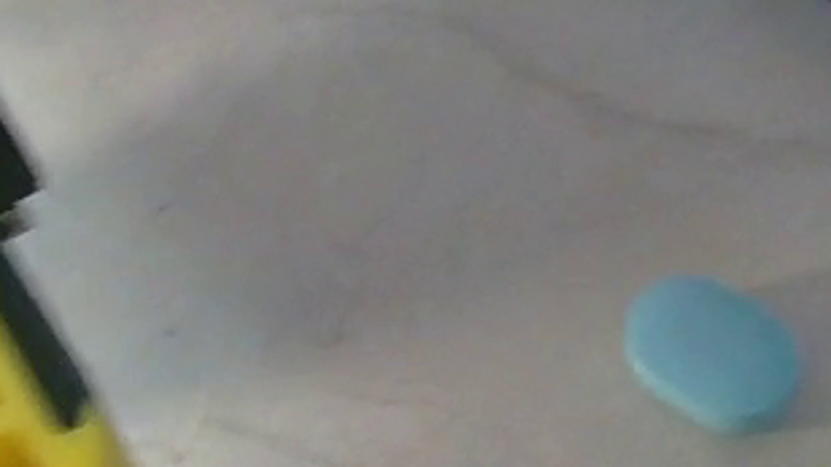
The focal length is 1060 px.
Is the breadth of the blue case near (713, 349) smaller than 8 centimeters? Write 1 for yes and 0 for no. 1
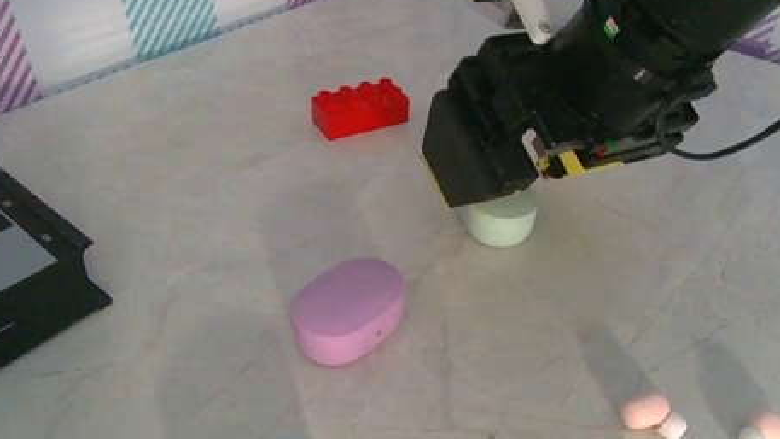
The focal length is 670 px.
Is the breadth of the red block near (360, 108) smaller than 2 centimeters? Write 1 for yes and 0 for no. 0
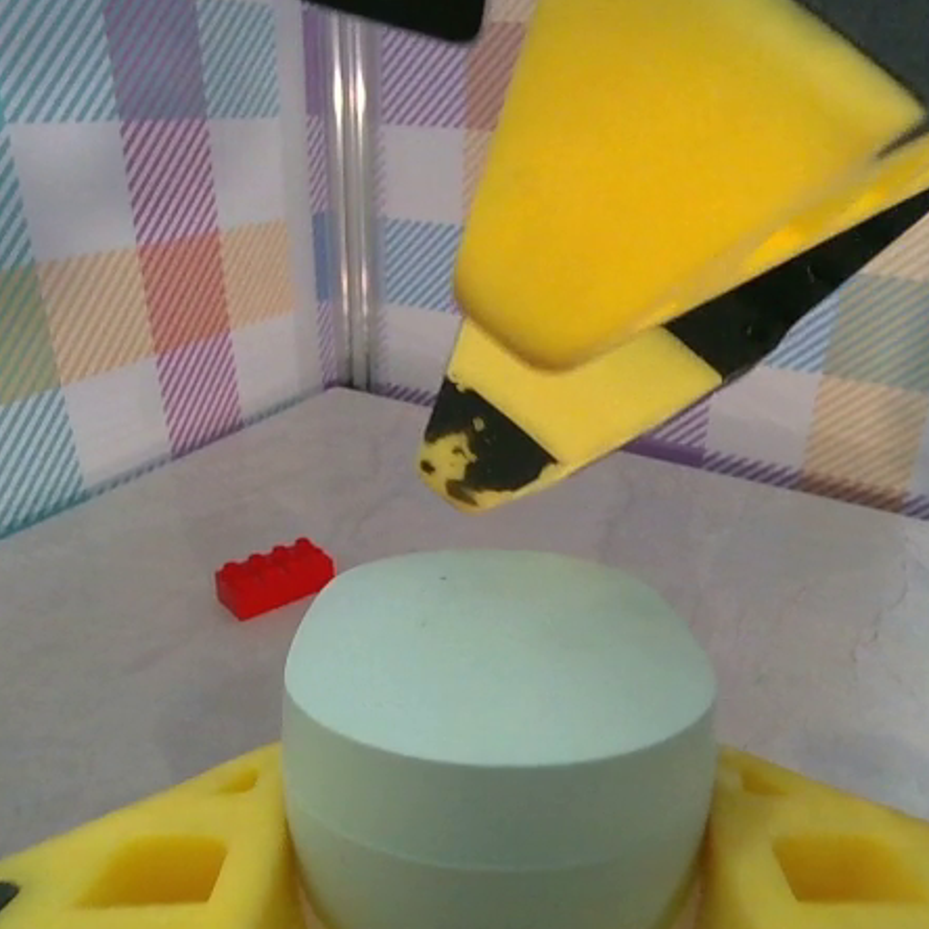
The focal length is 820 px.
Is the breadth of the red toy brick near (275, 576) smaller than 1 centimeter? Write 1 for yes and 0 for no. 0
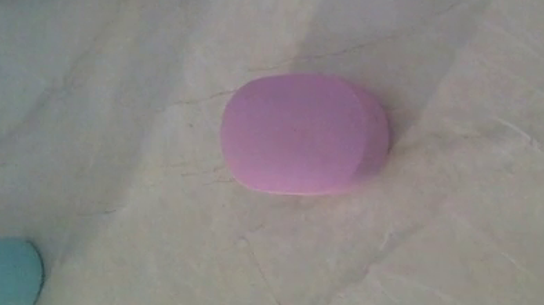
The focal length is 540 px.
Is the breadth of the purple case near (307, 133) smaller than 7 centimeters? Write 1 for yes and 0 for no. 1
